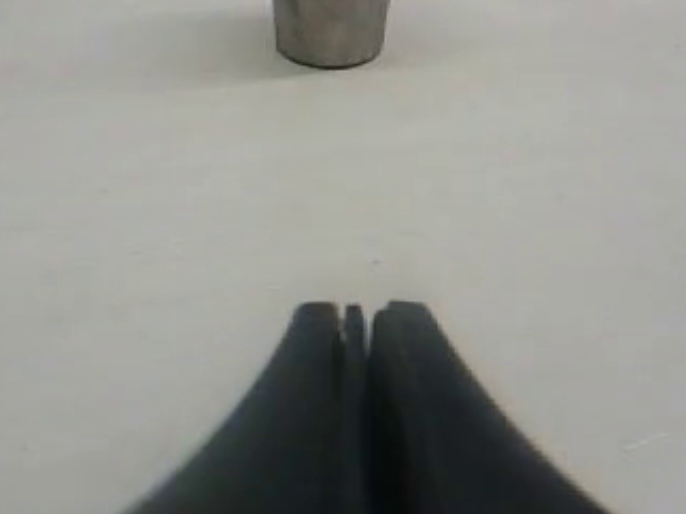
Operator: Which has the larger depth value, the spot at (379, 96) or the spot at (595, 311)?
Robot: The spot at (379, 96)
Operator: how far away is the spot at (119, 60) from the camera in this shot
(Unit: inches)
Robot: Approximately 22.5 inches
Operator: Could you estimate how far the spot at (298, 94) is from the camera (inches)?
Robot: Approximately 21.5 inches
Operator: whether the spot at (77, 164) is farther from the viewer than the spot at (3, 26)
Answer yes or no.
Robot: No
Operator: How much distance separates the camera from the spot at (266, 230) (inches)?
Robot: Approximately 17.8 inches
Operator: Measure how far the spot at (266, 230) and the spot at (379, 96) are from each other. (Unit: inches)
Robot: Approximately 5.2 inches
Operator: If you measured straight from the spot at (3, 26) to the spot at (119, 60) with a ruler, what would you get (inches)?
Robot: Approximately 3.2 inches
